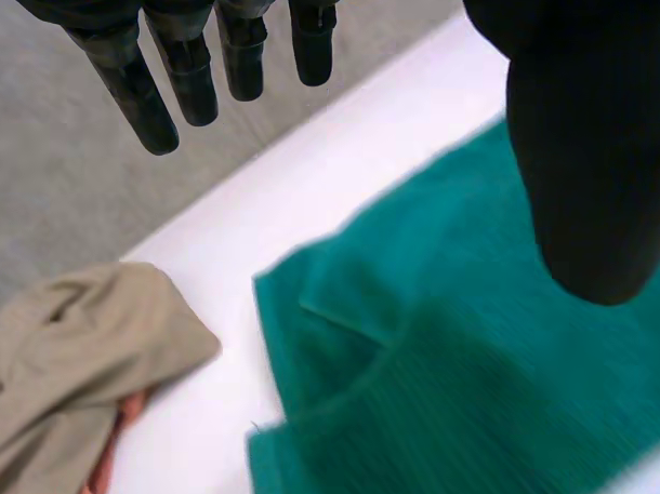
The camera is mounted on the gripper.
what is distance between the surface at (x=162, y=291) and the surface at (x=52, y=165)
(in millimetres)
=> My estimate is 359 mm.
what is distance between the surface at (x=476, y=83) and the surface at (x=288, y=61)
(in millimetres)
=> My estimate is 335 mm.
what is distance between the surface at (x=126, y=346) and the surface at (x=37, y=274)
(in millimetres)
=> My estimate is 431 mm.
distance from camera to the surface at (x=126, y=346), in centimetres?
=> Looks like 33.5 cm.
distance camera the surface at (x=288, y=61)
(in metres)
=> 0.715 m or so.
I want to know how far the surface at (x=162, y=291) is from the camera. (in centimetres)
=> 40.5 cm.
